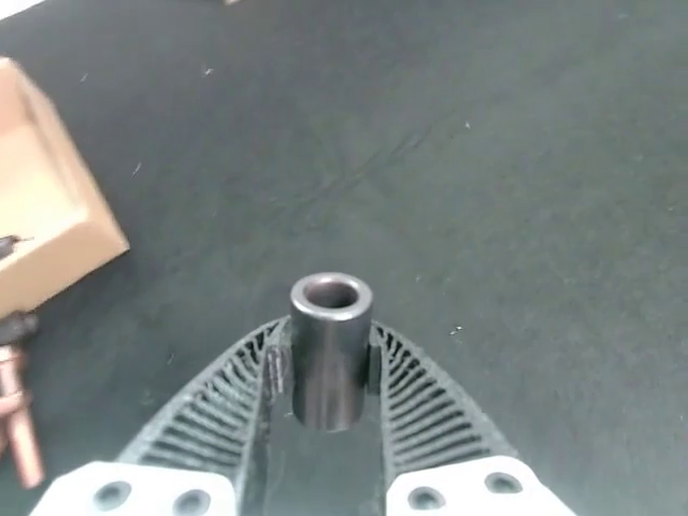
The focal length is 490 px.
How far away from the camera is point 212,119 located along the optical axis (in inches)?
12.81

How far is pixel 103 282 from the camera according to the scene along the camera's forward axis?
285 mm

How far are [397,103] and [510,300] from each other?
5.61 inches

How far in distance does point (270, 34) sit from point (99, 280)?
20.5cm

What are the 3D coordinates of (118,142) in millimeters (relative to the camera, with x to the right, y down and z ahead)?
(-149, -73, 330)

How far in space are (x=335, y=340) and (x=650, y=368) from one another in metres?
0.178

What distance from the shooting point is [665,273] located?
0.235 metres

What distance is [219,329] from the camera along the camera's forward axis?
261mm

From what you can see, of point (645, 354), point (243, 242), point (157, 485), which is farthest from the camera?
point (243, 242)

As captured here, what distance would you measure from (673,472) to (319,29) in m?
0.326

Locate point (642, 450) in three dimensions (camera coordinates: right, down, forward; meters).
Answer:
(0.128, 0.085, 0.206)

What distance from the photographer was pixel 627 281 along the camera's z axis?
0.776ft

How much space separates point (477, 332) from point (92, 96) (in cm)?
30.9

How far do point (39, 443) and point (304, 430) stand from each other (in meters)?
0.138

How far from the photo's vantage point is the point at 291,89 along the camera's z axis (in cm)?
32.6

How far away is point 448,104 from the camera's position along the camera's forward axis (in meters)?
0.301

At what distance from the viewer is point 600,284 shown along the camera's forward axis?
0.780 ft

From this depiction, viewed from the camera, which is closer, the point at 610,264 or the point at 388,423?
the point at 388,423

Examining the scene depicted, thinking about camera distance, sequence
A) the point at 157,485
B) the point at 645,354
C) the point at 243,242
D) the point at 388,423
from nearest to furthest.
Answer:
the point at 157,485 < the point at 388,423 < the point at 645,354 < the point at 243,242

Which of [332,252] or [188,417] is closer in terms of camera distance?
[188,417]

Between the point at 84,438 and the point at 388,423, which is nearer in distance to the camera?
the point at 388,423

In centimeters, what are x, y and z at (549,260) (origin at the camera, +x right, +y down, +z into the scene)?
(10.6, 0.5, 24.8)

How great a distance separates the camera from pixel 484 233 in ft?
0.853
